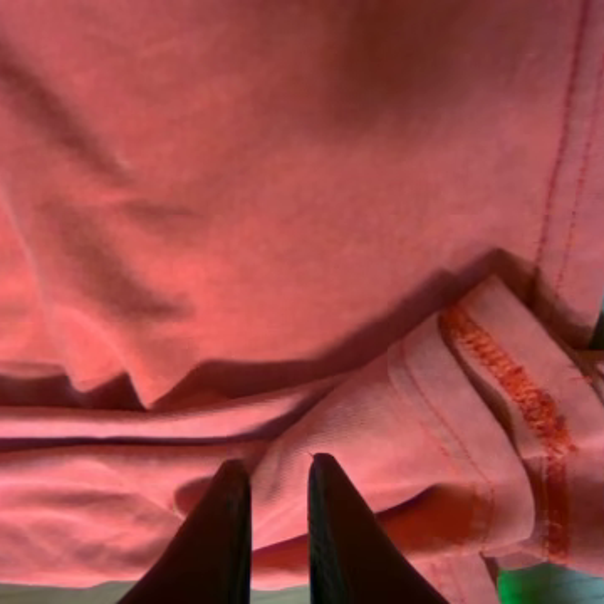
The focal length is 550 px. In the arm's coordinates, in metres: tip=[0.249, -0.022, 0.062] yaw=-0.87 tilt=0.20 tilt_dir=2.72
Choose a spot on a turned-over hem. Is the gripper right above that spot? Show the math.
Turned-over hem: at (515, 386)
Spot straight below the gripper: (323, 291)
Error right in the image ~ 0.054 m
Error up in the image ~ -0.014 m
Image right, in the arm's axes = (cos(yaw), sin(yaw)) = (cos(-0.87), sin(-0.87)) = (0.645, -0.764)
Image up, in the arm's axes = (-sin(yaw), cos(yaw)) = (0.764, 0.645)
Move = error right * image right + error up * image up = 0.054 * (0.645, -0.764) + (-0.014) * (0.764, 0.645) = (0.024, -0.050) m
New position = tip + move = (0.249, -0.022) + (0.024, -0.050) = (0.273, -0.072) m
Distance to move = sqrt(0.024**2 + (-0.050)**2) = 0.055 m
Lined up (within 0.02 m)? 0.055 >= 0.02, so no
